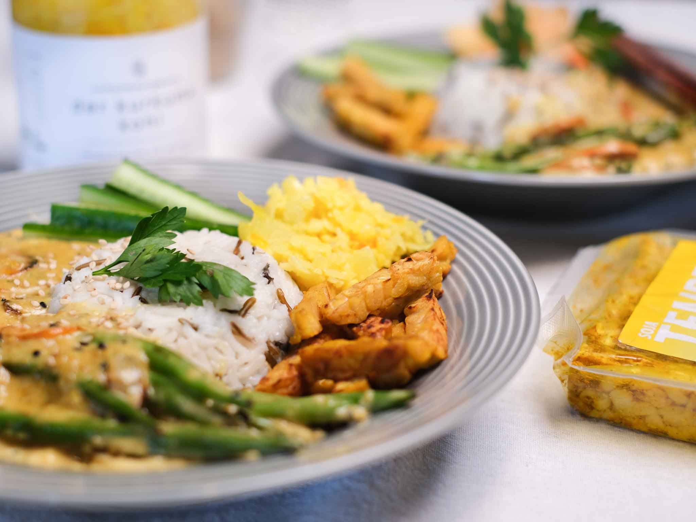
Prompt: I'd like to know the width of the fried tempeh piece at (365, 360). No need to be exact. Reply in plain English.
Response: The fried tempeh piece at (365, 360) measures 2cm across.

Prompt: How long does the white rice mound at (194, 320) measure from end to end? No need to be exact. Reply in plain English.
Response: The object referred to as the white rice mound at (194, 320) is roughly 10cm long.

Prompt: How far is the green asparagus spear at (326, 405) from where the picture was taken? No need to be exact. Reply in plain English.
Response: The estimated depth of the green asparagus spear at (326, 405) from the camera is 42cm.

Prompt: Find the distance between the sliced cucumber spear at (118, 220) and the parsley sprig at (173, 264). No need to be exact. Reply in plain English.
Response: Going straight from the sliced cucumber spear at (118, 220) to the parsley sprig at (173, 264) covers 10cm.

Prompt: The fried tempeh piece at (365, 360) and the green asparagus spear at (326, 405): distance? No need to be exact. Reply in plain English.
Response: The straight-line distance between the fried tempeh piece at (365, 360) and the green asparagus spear at (326, 405) is 3cm.

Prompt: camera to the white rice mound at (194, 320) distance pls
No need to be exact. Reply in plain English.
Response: Relative to the camera, the white rice mound at (194, 320) sits at a depth of 46cm.

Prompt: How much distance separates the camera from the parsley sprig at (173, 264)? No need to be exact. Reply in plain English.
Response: The parsley sprig at (173, 264) is at a depth of 46cm.

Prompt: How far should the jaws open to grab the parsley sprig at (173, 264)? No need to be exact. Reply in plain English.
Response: Edge to edge, the parsley sprig at (173, 264) spans 4cm.

